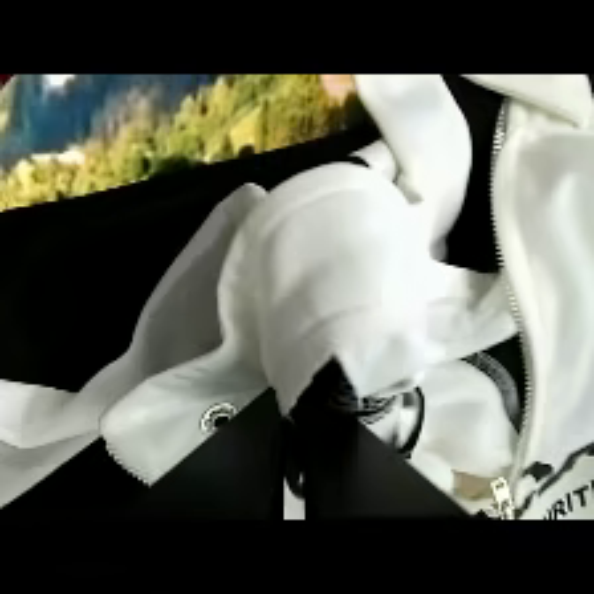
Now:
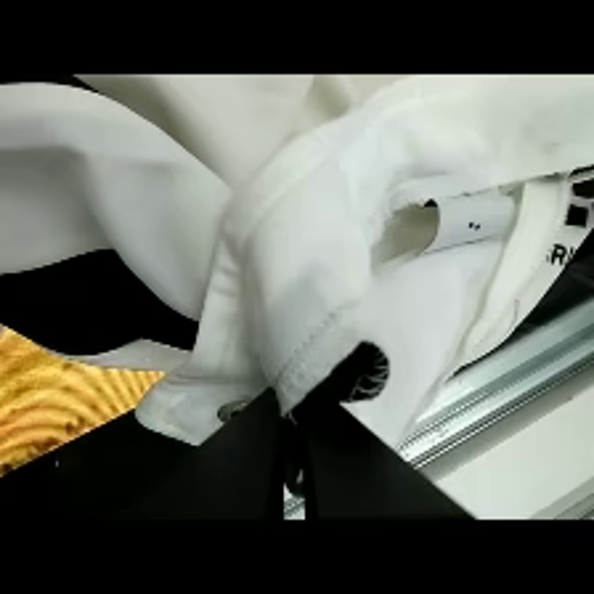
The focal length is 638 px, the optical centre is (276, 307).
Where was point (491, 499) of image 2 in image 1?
out of view
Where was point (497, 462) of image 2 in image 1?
out of view
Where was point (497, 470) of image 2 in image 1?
out of view
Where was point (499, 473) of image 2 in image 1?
out of view
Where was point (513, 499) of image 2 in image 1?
out of view
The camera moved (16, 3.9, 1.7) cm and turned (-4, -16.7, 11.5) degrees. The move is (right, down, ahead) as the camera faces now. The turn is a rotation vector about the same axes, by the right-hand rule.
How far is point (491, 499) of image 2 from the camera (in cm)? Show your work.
Same point in image 1: out of view, so can't triangulate
Depth by eye ≈ 34.5 cm
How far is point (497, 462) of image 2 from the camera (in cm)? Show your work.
Same point in image 1: out of view, so can't triangulate
Depth by eye ≈ 34.4 cm
